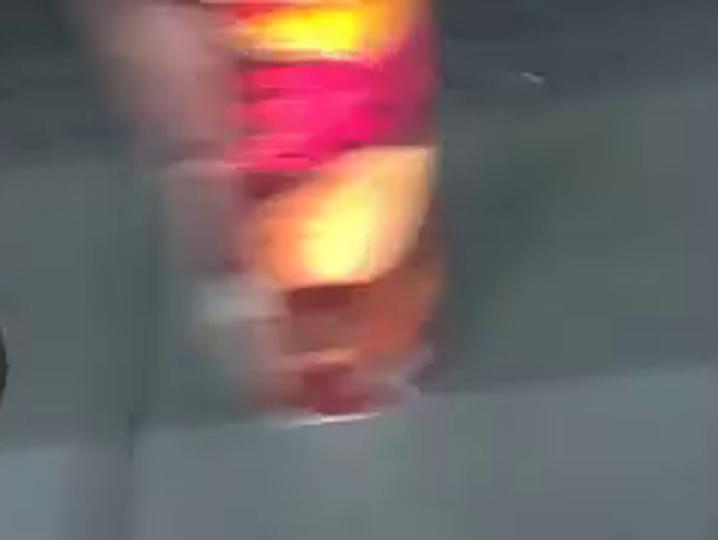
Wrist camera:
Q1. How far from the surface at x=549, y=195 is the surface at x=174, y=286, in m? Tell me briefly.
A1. Going straight from the surface at x=174, y=286 to the surface at x=549, y=195 covers 0.150 metres.

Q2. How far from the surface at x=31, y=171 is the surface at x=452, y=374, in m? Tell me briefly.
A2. Going straight from the surface at x=452, y=374 to the surface at x=31, y=171 covers 0.220 metres.

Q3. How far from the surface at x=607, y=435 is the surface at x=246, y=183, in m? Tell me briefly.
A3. Going straight from the surface at x=246, y=183 to the surface at x=607, y=435 covers 0.141 metres.

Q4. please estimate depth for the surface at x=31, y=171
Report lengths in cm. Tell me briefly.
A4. The surface at x=31, y=171 is at a depth of 44.2 centimetres.

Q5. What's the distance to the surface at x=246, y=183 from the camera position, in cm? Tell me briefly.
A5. In camera coordinates, the surface at x=246, y=183 has a depth of 26.0 centimetres.

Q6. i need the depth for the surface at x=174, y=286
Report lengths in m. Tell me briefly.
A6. Along the camera's viewing axis, the surface at x=174, y=286 is 0.381 metres out.

